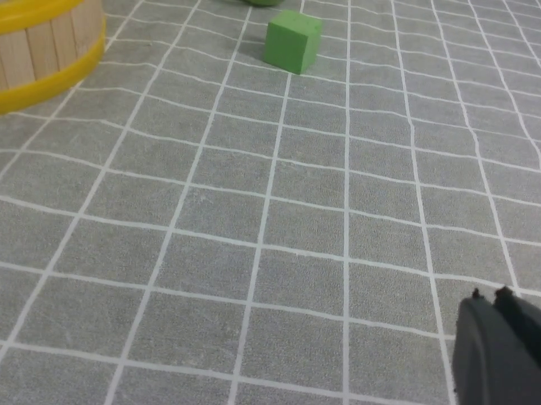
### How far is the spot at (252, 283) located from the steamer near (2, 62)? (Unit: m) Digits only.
0.202

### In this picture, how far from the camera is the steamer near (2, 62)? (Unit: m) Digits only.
0.310

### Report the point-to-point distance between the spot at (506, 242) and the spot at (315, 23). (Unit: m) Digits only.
0.216

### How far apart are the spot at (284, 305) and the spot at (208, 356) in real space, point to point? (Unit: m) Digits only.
0.045

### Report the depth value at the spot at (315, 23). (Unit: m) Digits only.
0.396

